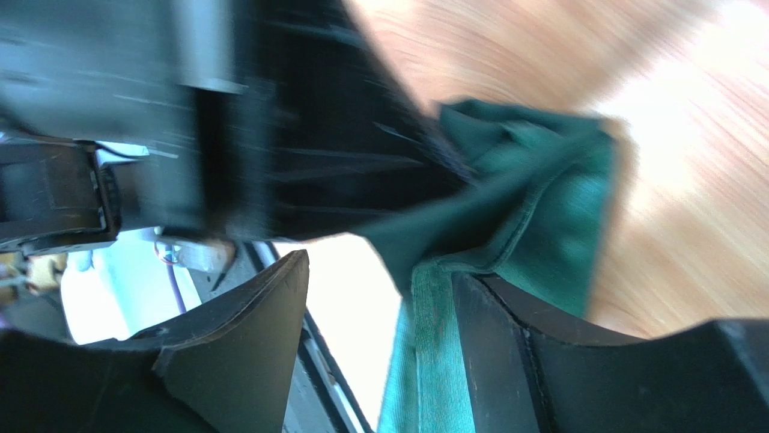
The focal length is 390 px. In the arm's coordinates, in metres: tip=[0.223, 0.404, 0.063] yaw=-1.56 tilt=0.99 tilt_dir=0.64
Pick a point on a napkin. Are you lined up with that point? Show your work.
Napkin: pixel (542, 208)
Spot straight below the gripper: (406, 251)
Offset right in the picture: about 0.046 m
Offset up in the picture: about 0.020 m
Picture right, in the arm's axes = (cos(yaw), sin(yaw)) = (cos(-1.56), sin(-1.56)) = (0.011, -1.000)
Picture up, in the arm's axes = (-sin(yaw), cos(yaw)) = (1.000, 0.011)
Move = offset right * picture right + offset up * picture up = 0.046 * (0.011, -1.000) + 0.020 * (1.000, 0.011) = (0.021, -0.046) m
New position = tip + move = (0.223, 0.404) + (0.021, -0.046) = (0.244, 0.358) m
Distance to move = sqrt(0.021^2 + (-0.046)^2) = 0.051 m
Lined up (within 0.02 m)? 0.051 >= 0.02, so no
